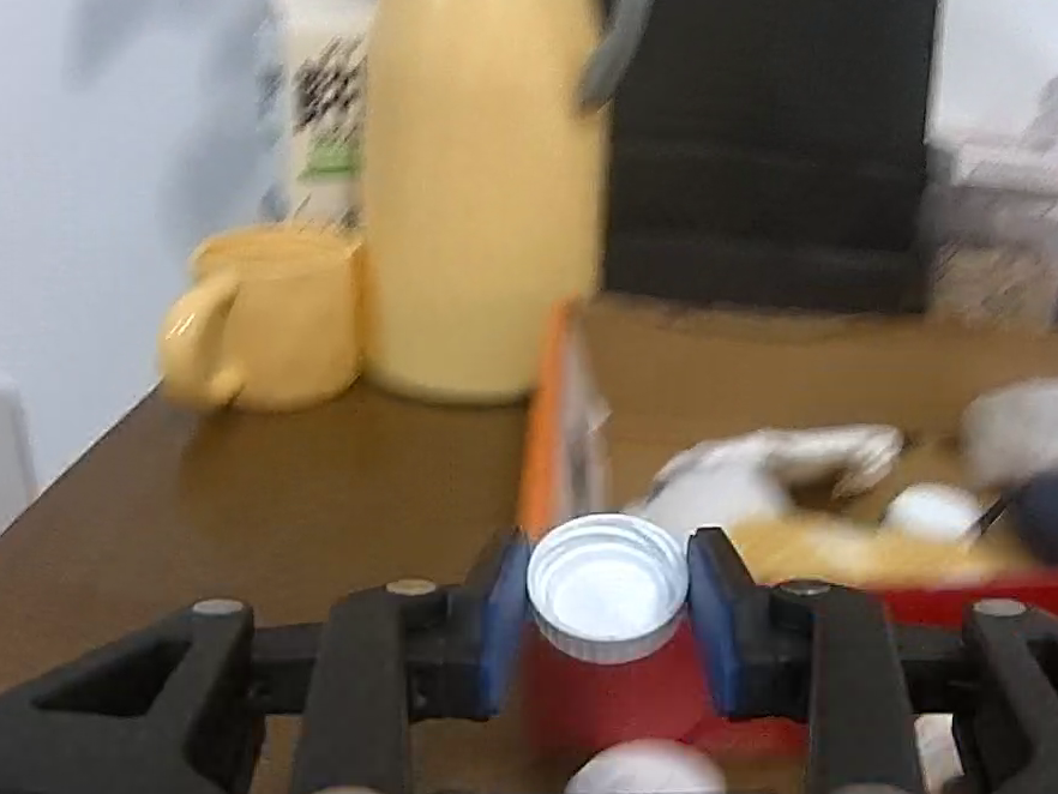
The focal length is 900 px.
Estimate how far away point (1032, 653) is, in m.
0.09
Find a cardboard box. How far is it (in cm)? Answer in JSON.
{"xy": [639, 379], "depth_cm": 44.5}
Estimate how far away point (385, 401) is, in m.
0.48
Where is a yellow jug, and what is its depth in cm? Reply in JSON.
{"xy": [493, 66], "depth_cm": 43.4}
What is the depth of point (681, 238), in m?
0.61
